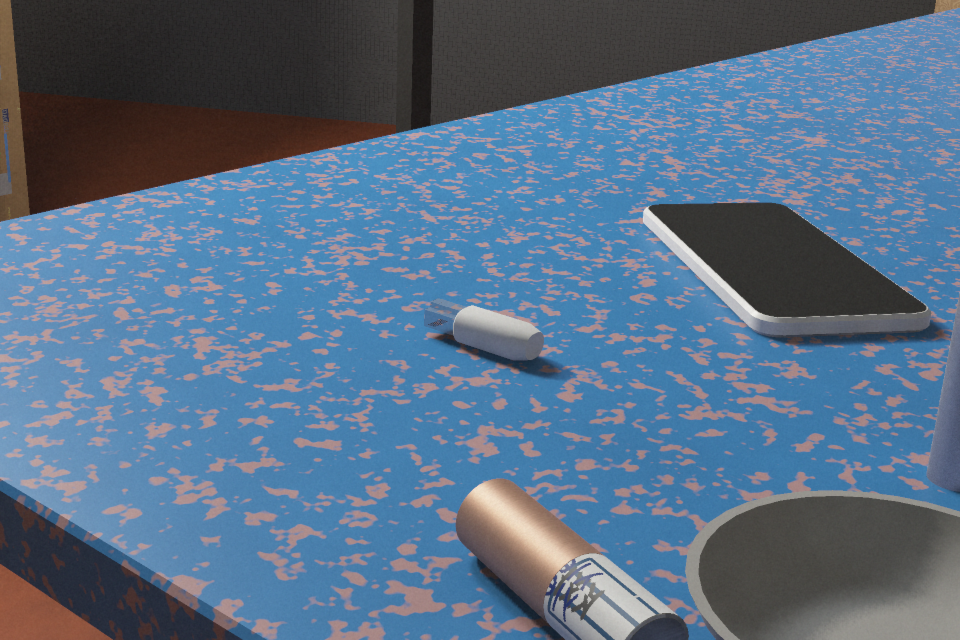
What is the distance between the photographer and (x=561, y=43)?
375.7 centimetres

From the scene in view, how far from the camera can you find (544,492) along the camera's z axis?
1.246ft

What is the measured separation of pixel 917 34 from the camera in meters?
1.239

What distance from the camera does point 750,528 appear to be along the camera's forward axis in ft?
1.083

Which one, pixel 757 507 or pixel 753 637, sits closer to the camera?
pixel 753 637

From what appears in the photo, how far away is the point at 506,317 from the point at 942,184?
0.360 metres

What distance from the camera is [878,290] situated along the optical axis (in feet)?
1.741

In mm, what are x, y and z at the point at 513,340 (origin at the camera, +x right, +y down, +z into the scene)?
(12, 7, 462)

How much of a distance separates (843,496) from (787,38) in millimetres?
3465

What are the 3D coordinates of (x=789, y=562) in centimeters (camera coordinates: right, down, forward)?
(7.8, 6.1, 33.2)

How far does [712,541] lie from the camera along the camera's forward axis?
0.318m

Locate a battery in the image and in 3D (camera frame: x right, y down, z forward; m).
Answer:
(559, 569), at (0.019, 0.058, 0.307)

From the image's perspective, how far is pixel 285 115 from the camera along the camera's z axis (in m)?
4.007

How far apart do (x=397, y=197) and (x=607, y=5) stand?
3169 mm

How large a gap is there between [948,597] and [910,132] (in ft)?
1.887

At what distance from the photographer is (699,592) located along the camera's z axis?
29.5cm

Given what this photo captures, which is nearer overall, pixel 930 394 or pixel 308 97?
pixel 930 394

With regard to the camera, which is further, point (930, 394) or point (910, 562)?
point (930, 394)
